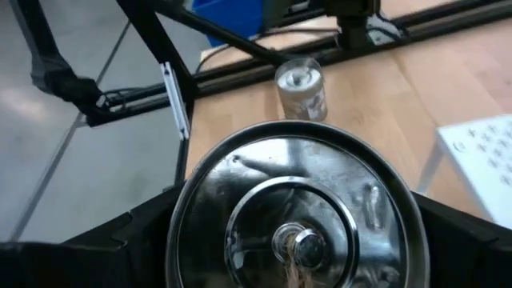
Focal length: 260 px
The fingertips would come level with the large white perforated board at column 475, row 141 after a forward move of 111 millimeters.
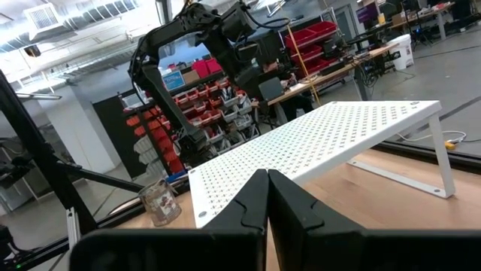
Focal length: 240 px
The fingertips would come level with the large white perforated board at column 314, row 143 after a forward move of 206 millimeters.
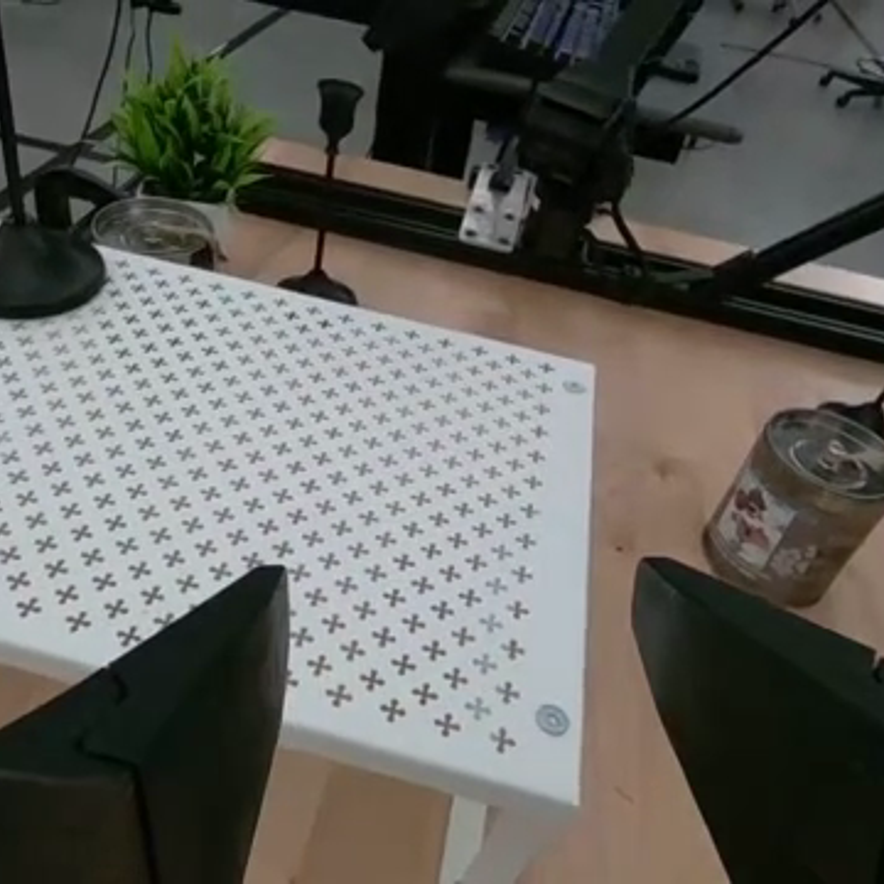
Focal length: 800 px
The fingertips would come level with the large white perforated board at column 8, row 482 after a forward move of 155 millimeters.
